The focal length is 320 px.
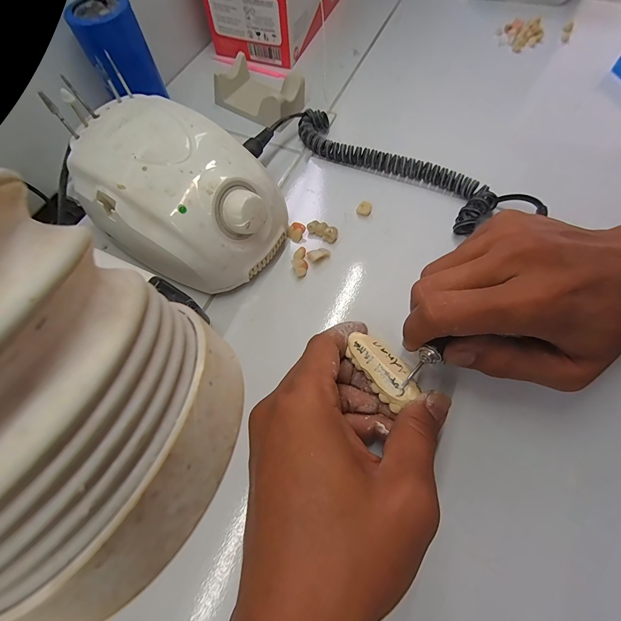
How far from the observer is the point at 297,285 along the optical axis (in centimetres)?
25.3

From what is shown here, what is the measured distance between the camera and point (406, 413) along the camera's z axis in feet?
0.561

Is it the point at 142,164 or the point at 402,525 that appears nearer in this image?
the point at 402,525

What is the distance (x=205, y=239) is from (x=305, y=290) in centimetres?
8.5

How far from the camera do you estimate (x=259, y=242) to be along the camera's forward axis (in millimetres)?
233

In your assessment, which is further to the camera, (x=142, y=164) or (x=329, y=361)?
(x=142, y=164)

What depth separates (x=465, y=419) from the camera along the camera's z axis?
0.211 meters

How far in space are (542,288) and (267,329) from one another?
6.67 inches

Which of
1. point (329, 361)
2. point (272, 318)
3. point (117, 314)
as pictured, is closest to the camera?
point (117, 314)

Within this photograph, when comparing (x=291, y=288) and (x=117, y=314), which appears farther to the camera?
(x=291, y=288)

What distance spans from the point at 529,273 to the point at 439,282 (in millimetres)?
42

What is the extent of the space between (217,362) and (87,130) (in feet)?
0.787

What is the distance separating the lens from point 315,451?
5.31 inches

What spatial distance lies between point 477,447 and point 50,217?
1.203ft

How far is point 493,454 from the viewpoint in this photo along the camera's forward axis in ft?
0.668

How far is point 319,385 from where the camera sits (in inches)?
6.12

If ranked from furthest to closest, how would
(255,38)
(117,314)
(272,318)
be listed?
(255,38) > (272,318) > (117,314)

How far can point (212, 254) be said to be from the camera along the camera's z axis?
0.214 metres

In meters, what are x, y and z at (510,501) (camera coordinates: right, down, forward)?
(0.121, 0.116, 0.193)

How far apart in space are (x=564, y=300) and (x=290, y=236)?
191 millimetres

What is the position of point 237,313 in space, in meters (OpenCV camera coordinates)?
(-0.056, 0.002, 0.243)

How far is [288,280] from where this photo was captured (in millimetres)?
255

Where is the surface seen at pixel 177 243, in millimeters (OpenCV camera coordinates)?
(-88, -44, 208)
